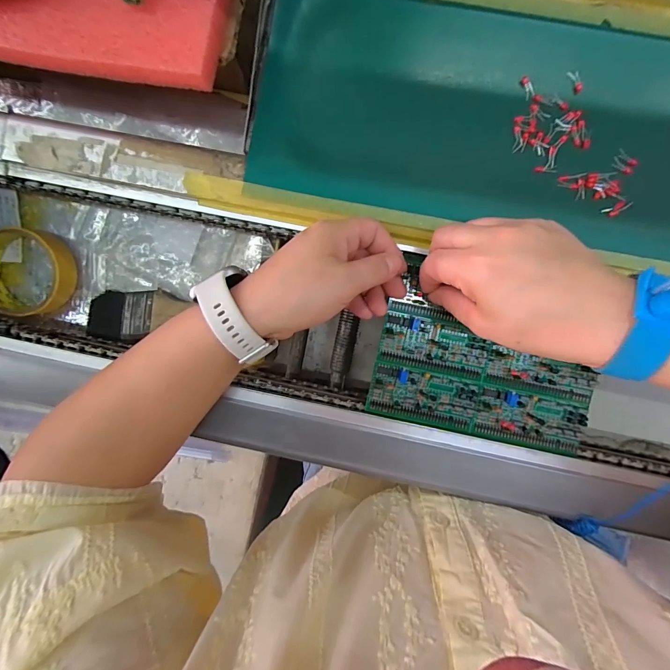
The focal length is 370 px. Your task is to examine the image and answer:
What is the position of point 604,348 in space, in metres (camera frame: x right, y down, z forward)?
(0.137, 0.006, 0.198)

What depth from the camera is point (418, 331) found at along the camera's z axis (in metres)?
0.291

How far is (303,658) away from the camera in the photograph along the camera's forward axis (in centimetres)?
20.1

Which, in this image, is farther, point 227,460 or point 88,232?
point 227,460

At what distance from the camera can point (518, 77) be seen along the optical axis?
0.260 metres

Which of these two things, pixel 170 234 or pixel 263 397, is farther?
pixel 170 234

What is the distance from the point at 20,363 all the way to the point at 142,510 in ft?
0.483

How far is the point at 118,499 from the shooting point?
247 millimetres

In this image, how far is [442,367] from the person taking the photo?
0.295 meters

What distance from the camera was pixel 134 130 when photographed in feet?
1.103

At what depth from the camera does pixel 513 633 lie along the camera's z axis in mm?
221

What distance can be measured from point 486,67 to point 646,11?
0.112 m

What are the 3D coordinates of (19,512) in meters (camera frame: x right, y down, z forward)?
(-0.191, 0.106, 0.219)

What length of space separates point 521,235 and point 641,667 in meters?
0.223

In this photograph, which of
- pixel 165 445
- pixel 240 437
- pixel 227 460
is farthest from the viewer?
pixel 227 460

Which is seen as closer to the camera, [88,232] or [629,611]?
[629,611]

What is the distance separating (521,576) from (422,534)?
6.0 cm

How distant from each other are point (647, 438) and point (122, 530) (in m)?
0.486

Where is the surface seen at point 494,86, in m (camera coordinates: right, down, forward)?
(0.116, -0.182, 0.262)

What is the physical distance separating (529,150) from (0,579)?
0.429 m

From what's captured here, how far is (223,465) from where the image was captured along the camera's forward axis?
0.541 m

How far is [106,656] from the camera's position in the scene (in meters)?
0.184

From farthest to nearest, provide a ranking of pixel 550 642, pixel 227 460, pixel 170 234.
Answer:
pixel 227 460, pixel 170 234, pixel 550 642
